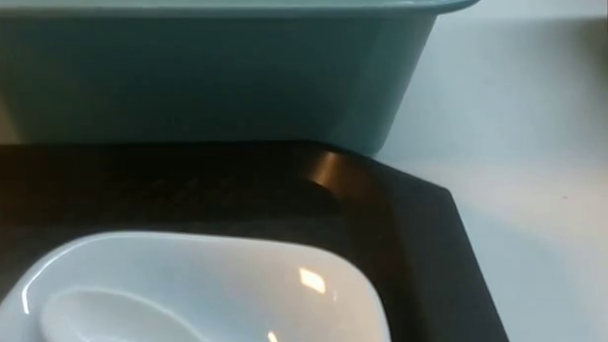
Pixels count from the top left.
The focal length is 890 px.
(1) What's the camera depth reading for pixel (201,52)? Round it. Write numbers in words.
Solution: Thirty-seven centimetres.
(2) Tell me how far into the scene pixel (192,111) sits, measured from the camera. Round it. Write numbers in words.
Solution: Forty centimetres.
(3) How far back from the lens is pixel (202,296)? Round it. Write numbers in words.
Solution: Thirty-one centimetres.
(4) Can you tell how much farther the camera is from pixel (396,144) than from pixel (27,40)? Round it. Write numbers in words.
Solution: Nine centimetres.
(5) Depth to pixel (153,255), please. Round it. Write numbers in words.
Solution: Thirty-two centimetres.
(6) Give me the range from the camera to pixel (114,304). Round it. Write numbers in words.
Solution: Thirty centimetres.
